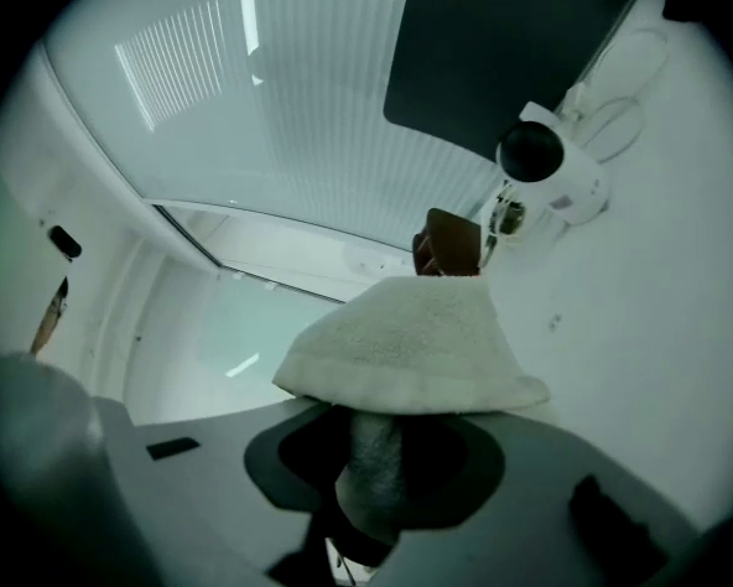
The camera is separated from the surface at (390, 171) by 38.5 centimeters.
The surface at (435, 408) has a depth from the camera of 6.5 centimeters.
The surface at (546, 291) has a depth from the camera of 16.0 centimeters.
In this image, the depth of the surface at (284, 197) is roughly 53.2 centimeters.
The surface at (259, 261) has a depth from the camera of 168.1 centimeters.
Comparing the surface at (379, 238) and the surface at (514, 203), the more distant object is the surface at (379, 238).
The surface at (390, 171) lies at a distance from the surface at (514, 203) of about 27.2 centimeters.
